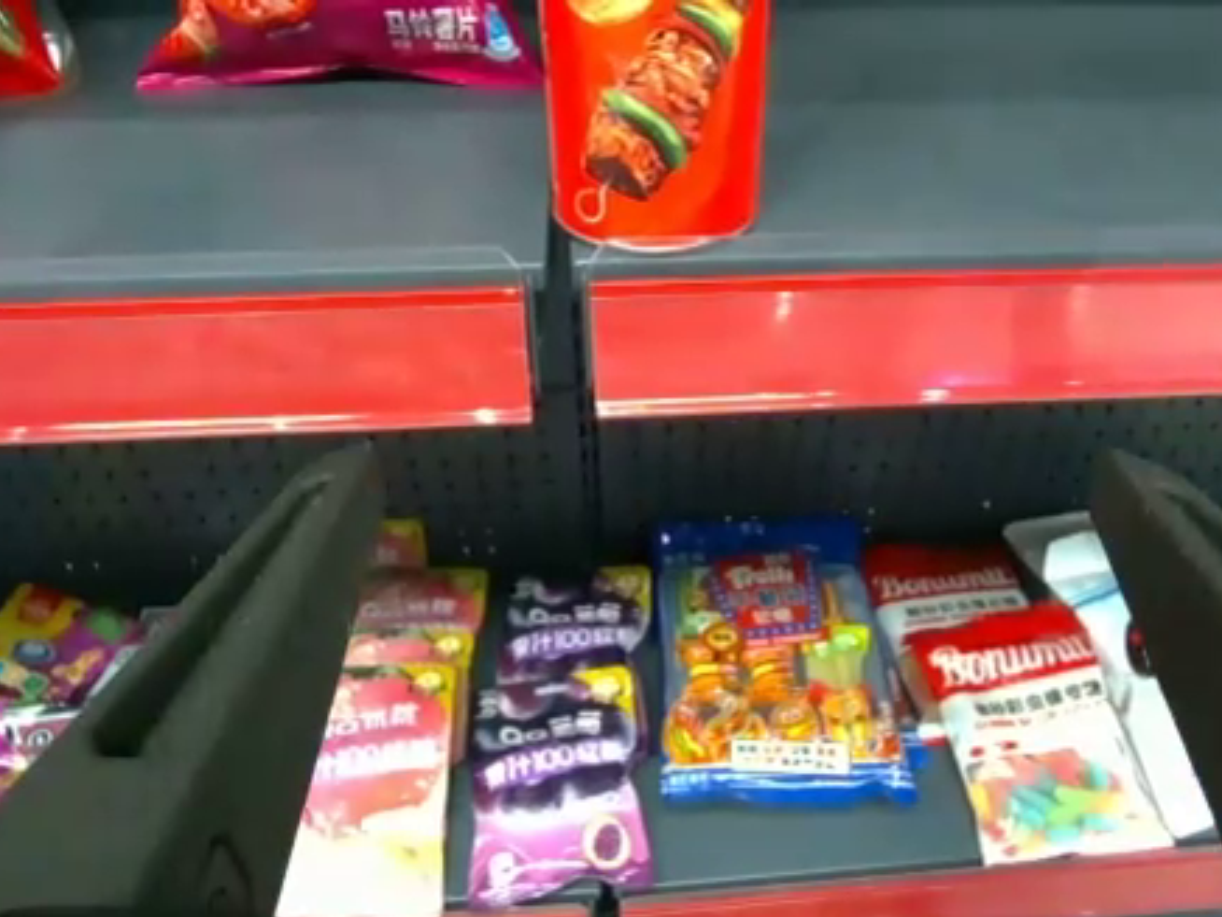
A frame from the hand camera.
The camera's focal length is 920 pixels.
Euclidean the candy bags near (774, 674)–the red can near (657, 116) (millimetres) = 437
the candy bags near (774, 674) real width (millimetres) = 146
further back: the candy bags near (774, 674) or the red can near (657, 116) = candy bags
